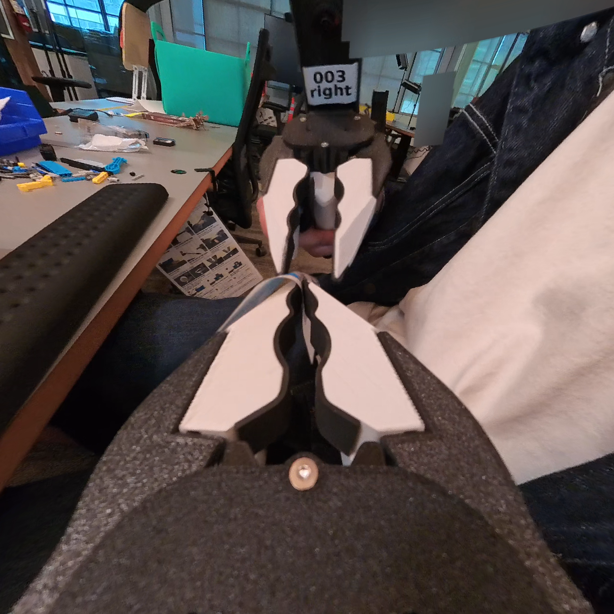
- Estimate the true distance between the table near 186,156 and the blue bin near 16,122.
- 13.2 inches.
- Relative to the black perforated mat near 66,252, how far back does the spot at 47,69 sit?
- 121.5 inches.
- Distance of the blue bin near 16,122 from the lens?
- 21.5 inches.
